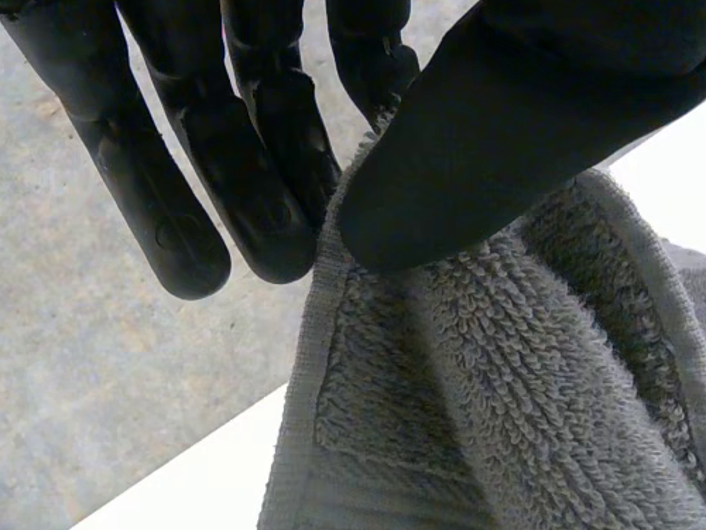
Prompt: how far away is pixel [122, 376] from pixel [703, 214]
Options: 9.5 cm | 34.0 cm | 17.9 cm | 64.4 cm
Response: 64.4 cm

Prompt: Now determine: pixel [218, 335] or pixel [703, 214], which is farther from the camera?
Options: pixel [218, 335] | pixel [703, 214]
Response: pixel [218, 335]

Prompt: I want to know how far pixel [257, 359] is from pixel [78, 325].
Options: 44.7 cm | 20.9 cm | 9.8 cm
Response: 20.9 cm

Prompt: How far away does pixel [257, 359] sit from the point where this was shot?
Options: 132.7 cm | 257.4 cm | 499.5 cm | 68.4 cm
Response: 68.4 cm

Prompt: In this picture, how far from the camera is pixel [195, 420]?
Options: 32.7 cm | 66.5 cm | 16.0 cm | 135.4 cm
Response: 66.5 cm

